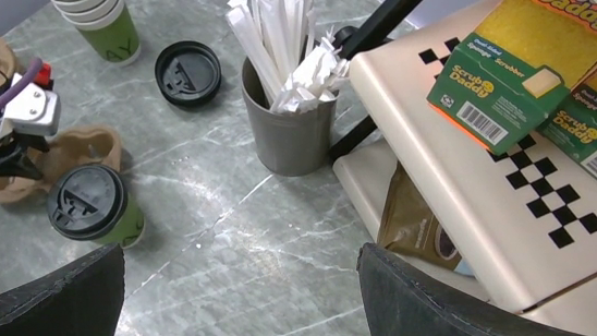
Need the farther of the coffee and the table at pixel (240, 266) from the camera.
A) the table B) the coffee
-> A) the table
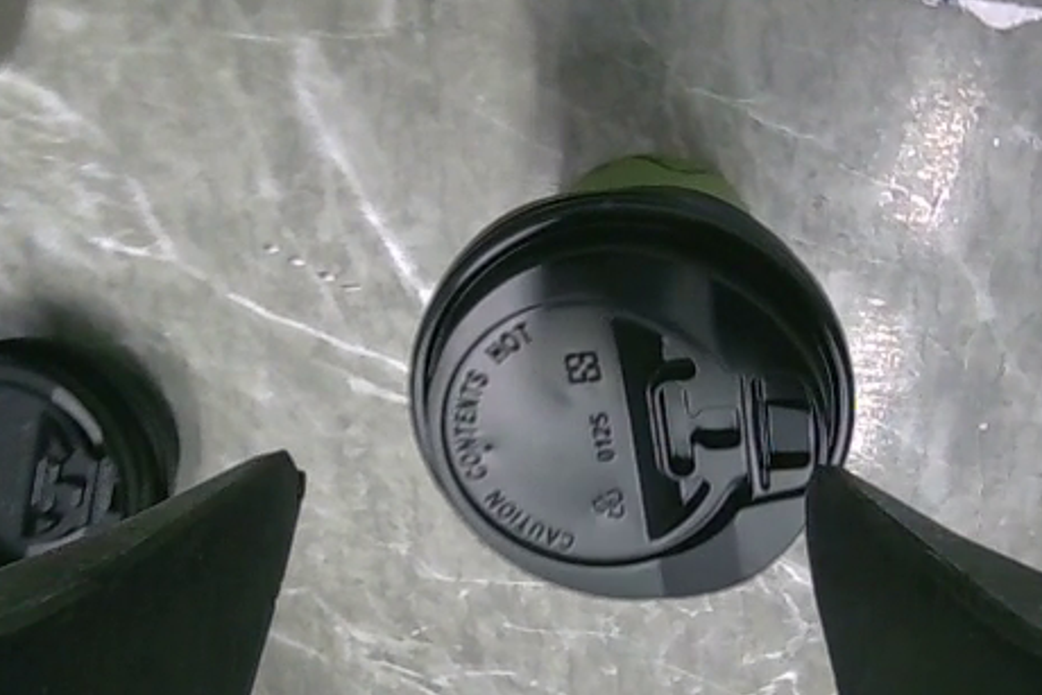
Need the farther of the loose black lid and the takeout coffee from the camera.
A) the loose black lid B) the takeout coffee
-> A) the loose black lid
